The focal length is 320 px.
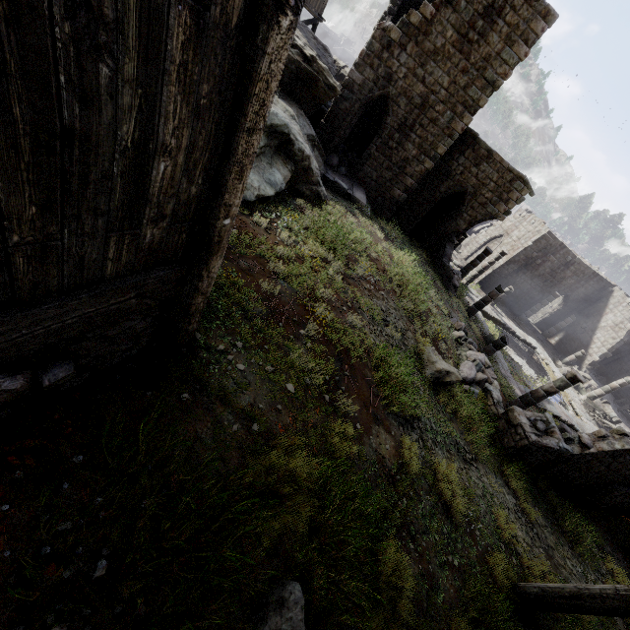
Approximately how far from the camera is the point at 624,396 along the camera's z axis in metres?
32.4

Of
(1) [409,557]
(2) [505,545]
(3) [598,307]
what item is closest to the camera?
(1) [409,557]

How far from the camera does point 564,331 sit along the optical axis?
30922 millimetres

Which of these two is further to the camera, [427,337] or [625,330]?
[625,330]

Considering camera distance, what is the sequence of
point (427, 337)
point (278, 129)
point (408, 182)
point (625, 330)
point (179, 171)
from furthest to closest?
point (625, 330) → point (408, 182) → point (427, 337) → point (278, 129) → point (179, 171)

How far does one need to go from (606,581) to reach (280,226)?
14.9 meters

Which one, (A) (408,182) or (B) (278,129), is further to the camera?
(A) (408,182)

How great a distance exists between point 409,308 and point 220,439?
829cm

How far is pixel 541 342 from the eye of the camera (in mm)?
29531

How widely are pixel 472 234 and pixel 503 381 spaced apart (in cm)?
2221

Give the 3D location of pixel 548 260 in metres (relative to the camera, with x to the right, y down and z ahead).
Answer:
(20.50, -4.79, 27.62)

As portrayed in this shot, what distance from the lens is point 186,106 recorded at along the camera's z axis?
5.63 feet

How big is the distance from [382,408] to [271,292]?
10.6 feet

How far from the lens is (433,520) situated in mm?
6000

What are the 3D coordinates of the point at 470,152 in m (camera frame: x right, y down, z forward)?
(8.40, -8.82, 17.06)

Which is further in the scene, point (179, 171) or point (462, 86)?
point (462, 86)

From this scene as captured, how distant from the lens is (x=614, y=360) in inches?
1355

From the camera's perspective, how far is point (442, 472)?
262 inches

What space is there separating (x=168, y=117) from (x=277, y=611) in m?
4.11

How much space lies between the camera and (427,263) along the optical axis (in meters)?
18.9

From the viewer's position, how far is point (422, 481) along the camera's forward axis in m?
6.36

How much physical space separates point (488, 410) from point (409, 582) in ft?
31.0

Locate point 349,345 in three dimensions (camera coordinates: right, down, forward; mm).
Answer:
(694, 596, 6254)
